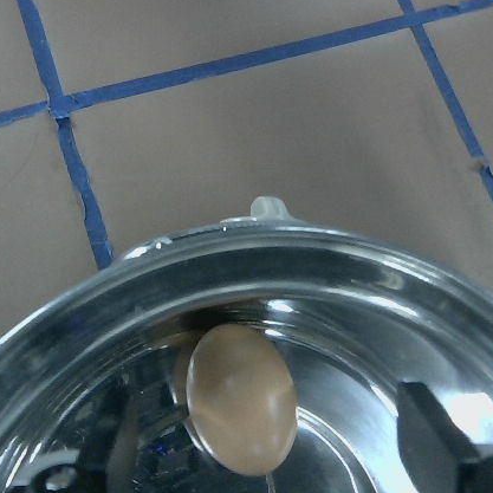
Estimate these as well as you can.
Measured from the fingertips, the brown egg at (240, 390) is 2 in away.
